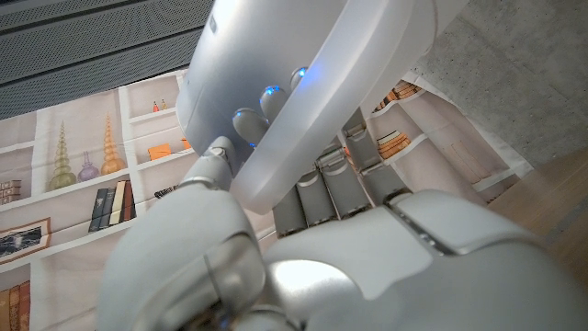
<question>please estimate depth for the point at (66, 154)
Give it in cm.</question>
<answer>Approximately 55.0cm.</answer>
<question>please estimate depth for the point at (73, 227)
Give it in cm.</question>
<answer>Approximately 47.8cm.</answer>
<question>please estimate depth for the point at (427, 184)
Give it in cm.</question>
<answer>Approximately 60.7cm.</answer>
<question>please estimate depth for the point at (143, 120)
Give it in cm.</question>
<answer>Approximately 62.1cm.</answer>
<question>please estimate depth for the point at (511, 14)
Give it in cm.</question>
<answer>Approximately 53.6cm.</answer>
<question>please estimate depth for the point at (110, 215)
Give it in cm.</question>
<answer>Approximately 49.8cm.</answer>
